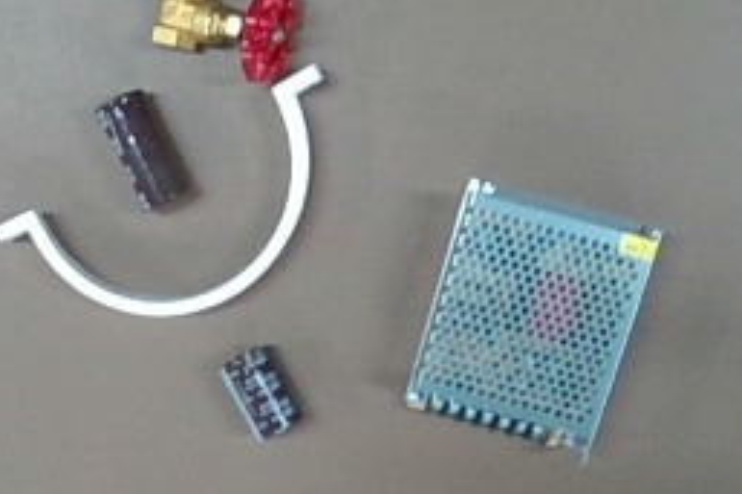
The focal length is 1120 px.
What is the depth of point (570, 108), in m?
0.598
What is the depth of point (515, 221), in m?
0.576
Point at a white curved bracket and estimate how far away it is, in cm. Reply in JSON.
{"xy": [27, 226], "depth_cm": 61.4}
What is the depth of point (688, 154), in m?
0.598
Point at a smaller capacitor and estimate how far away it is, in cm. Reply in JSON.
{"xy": [131, 122], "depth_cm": 59.7}
